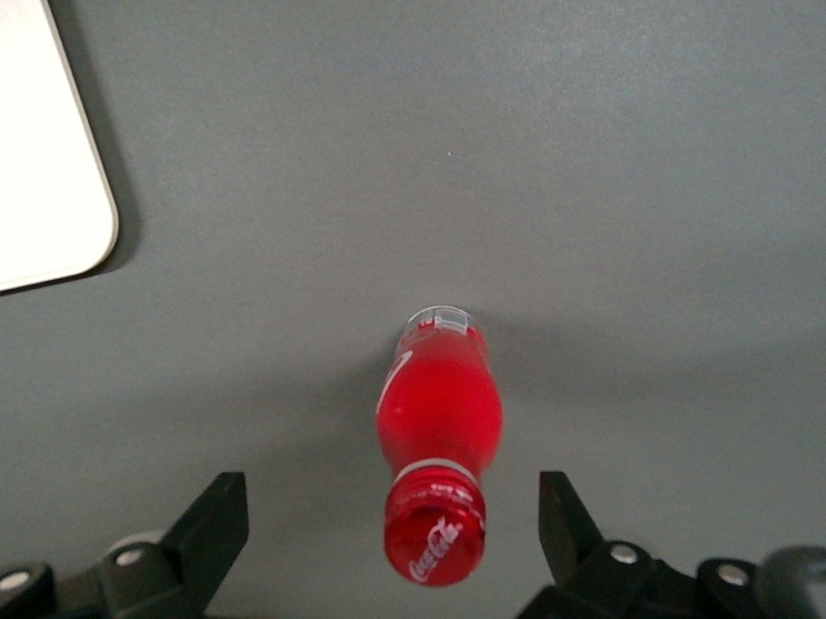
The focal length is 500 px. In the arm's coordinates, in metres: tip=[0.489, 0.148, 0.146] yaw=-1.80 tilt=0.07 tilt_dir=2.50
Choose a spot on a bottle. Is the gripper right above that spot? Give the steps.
Bottle: at (438, 440)
Going straight down, the gripper lands at: (387, 480)
Gap right in the image ~ 0.015 m
Gap up in the image ~ 0.013 m
Image right, in the arm's axes = (cos(yaw), sin(yaw)) = (cos(-1.80), sin(-1.80)) = (-0.227, -0.974)
Image up, in the arm's axes = (-sin(yaw), cos(yaw)) = (0.974, -0.227)
Move = gap right * image right + gap up * image up = 0.015 * (-0.227, -0.974) + 0.013 * (0.974, -0.227) = (0.009, -0.018) m
New position = tip + move = (0.489, 0.148) + (0.009, -0.018) = (0.498, 0.130) m
Distance to move = sqrt(0.009**2 + (-0.018)**2) = 0.02012 m
Lined up (within 0.02 m)? 0.02012 >= 0.02, so no
